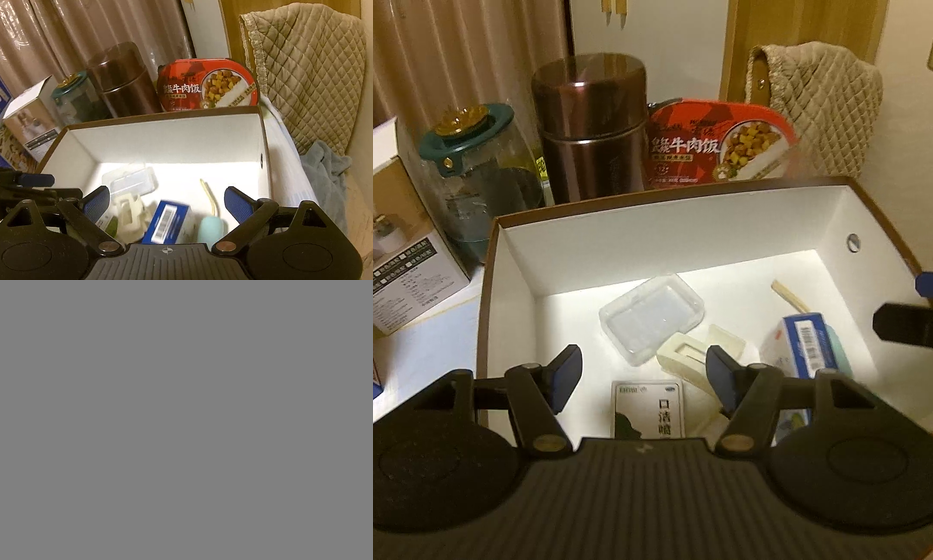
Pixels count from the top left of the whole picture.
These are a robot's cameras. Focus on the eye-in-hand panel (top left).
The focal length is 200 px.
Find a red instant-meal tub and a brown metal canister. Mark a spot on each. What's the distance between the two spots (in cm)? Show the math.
Red instant-meal tub: at (208, 88), depth ≈ 36.1 cm
Brown metal canister: at (121, 79), depth ≈ 33.6 cm
Offset in the image plane ≈ 15.8 cm
Depth offset = 36.1 - 33.6 = 2.5 cm
Distance = √(offset in the image plane² + depth offset²) = √(15.8² + 2.5²) = 16.0 cm
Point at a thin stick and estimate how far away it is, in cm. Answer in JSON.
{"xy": [209, 195], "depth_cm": 28.5}
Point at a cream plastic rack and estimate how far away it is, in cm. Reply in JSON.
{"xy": [130, 214], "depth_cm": 27.4}
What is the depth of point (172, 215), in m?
0.22
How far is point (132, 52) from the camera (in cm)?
32.2
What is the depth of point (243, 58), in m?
0.43
